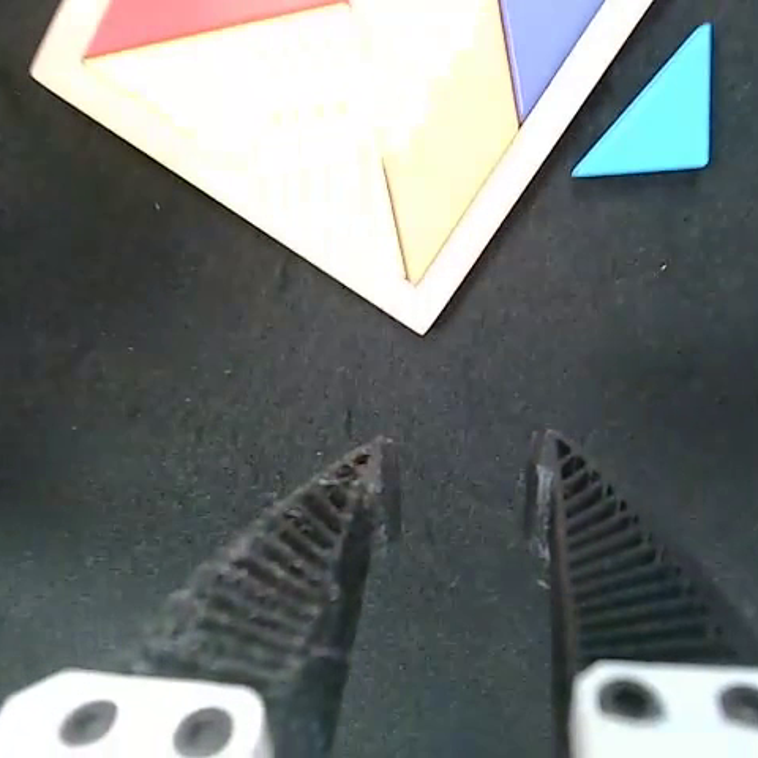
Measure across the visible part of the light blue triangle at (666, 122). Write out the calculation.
Actual size ≈ 2.5 cm
Edge pixels: (637, 96), (709, 159)
Size in pixels = √((709 − 637)² + (159 − 96)²) = 96 px
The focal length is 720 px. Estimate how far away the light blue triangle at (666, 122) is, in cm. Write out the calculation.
Depth = focal length × actual size / size in pixels = 720 × 2.5 / 96 = 18.8 cm
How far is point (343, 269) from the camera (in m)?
0.199
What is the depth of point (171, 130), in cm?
18.9
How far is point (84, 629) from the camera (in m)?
0.229
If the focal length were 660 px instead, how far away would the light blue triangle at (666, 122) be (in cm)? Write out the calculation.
Depth = focal length × actual size / size in pixels = 660 × 2.5 / 96 = 17.2 cm
